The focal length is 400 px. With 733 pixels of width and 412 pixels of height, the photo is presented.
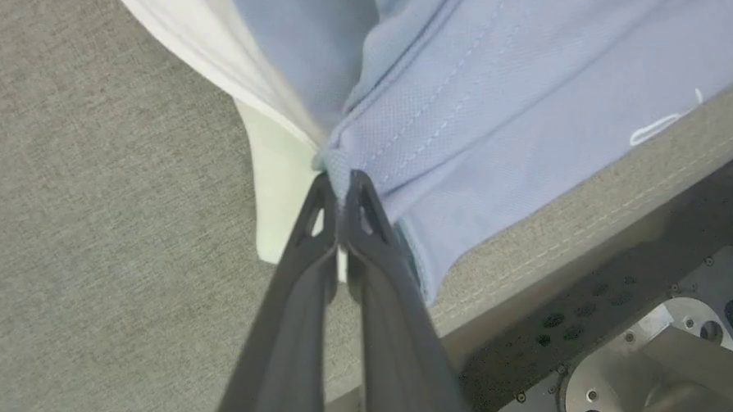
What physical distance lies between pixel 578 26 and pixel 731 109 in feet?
0.349

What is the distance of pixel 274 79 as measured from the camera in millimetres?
130

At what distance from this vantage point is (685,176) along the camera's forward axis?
0.619 ft

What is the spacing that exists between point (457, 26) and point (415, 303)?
0.081 m

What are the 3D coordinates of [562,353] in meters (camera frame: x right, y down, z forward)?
(0.195, 0.147, 0.438)

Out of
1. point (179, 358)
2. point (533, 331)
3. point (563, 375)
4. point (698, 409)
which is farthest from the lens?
point (533, 331)

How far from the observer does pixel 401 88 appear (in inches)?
4.30

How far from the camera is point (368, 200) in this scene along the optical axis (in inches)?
3.73

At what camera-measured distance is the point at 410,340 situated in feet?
0.215

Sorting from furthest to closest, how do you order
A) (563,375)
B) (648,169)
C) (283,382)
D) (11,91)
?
(563,375) → (648,169) → (11,91) → (283,382)

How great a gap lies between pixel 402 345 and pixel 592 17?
0.433 ft

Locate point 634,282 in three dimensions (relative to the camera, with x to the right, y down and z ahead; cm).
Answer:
(28.8, 8.2, 46.7)

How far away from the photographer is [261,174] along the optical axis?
0.470 feet

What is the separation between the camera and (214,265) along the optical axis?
0.152m

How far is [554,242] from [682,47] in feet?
0.307

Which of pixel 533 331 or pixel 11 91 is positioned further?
pixel 533 331

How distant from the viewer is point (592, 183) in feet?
0.584

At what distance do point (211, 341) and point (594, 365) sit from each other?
38.8 cm

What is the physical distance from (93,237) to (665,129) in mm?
232

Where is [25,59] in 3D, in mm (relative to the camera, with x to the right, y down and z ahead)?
(-122, -52, 124)

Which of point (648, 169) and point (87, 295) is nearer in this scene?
point (87, 295)

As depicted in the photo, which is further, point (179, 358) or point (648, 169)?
point (648, 169)

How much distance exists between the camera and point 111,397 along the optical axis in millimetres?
157
